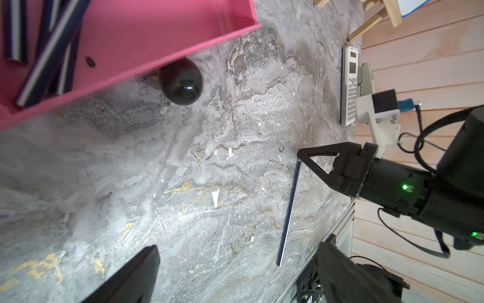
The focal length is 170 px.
Would the gripper have to move left or right to meet the open pink drawer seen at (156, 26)? Use a full sentence.
=> To reach the open pink drawer, the hand has to go left.
What's the forward offset of the pencil from the fingertips along the tool axis, in cm? Roughly is fine. Use a full sentence.
=> Depth-wise, along the approach, the pencil lies in front of the fingers by 16 cm.
Is the pencil on the gripper's right or left side? Use a full sentence.
=> Relative to the end effector, the pencil falls on the right.
how far is the open pink drawer in front of gripper along the direction its pointing
Measure in cm. Roughly is fine. Use a full sentence.
=> Counting only the direction the gripper points, the open pink drawer is ahead of the jaw tips by 8 cm.
